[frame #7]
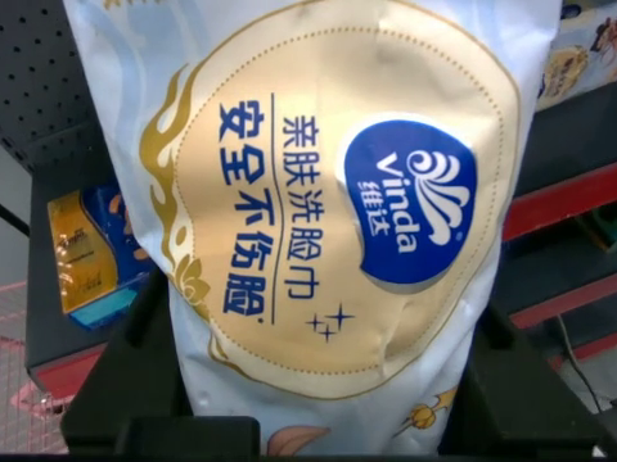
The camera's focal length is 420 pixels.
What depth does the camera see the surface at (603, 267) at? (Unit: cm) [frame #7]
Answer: 80.4
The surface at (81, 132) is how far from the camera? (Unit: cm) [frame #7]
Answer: 53.5
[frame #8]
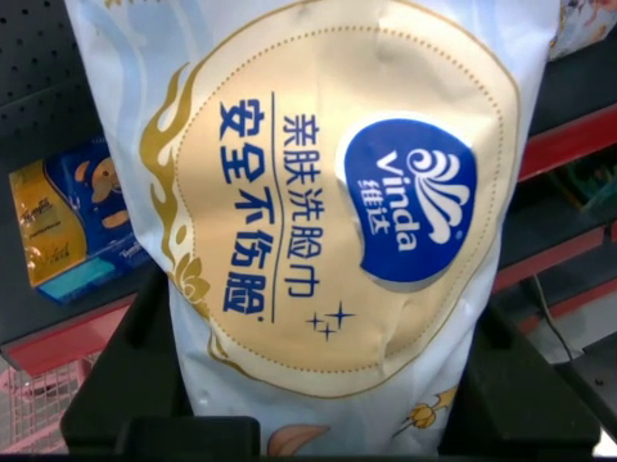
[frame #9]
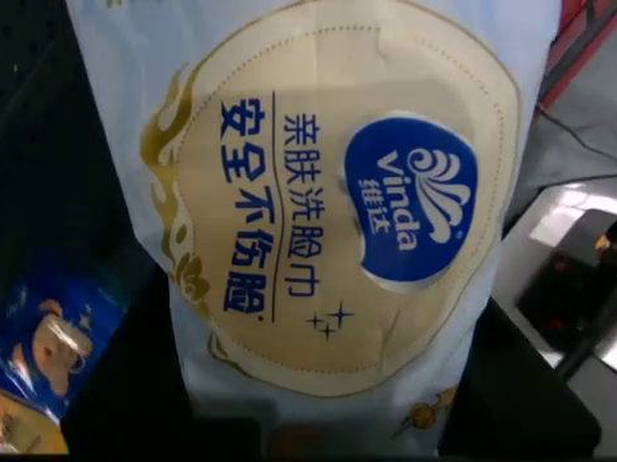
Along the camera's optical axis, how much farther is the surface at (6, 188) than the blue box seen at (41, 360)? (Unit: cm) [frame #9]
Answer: 9.1
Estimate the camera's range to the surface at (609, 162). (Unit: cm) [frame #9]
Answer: 125.7
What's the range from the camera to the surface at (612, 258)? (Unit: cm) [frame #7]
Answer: 81.2
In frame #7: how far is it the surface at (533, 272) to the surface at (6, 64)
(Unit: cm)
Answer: 88.2
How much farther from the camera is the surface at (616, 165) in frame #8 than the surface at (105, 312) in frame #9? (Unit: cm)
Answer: 43.8
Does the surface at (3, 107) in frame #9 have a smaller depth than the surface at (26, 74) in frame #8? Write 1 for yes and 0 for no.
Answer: 1
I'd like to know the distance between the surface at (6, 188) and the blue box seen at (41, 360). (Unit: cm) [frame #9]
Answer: 19.4
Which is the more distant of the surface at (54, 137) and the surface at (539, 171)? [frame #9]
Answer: surface at (539, 171)
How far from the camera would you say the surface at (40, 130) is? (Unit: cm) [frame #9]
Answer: 38.8
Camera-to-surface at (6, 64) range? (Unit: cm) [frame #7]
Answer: 44.7
